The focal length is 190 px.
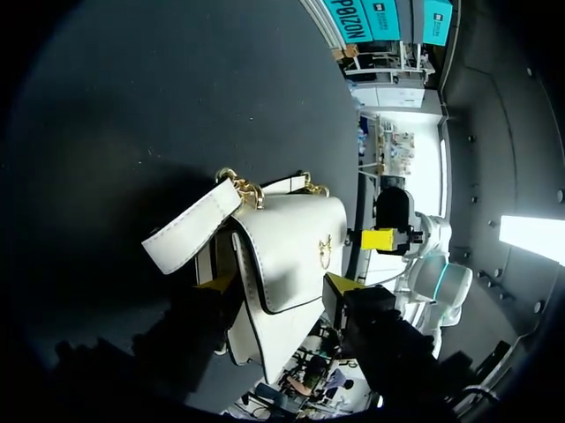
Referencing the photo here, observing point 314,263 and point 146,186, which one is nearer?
point 146,186

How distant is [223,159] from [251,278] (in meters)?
0.086

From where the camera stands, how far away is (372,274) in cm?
433.8

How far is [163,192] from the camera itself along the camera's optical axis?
9.1cm

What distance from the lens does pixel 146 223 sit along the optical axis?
8.3 cm

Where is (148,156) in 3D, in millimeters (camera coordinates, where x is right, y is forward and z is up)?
(-72, 79, 29)

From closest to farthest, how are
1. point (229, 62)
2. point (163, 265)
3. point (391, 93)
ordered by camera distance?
point (163, 265), point (229, 62), point (391, 93)

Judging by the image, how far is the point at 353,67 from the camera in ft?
8.624

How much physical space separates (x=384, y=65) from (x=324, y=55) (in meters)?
3.624

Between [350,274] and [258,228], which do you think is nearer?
[258,228]

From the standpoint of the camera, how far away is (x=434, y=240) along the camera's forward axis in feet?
0.932

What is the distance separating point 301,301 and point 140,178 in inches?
5.16

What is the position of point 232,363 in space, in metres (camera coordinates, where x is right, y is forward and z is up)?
(-0.053, 0.145, -0.166)

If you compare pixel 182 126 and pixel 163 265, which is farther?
pixel 182 126

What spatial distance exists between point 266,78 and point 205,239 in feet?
0.553

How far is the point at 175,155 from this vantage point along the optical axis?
0.094 meters

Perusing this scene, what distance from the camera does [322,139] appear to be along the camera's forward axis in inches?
11.96

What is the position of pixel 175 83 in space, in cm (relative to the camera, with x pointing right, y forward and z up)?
(-6.6, 8.1, 7.8)

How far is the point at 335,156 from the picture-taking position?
14.83 inches

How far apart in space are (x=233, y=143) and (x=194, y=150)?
3.6 cm

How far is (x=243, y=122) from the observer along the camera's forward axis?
0.140m

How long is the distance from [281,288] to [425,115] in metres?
5.361

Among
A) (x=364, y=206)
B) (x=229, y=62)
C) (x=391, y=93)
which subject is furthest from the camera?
(x=391, y=93)
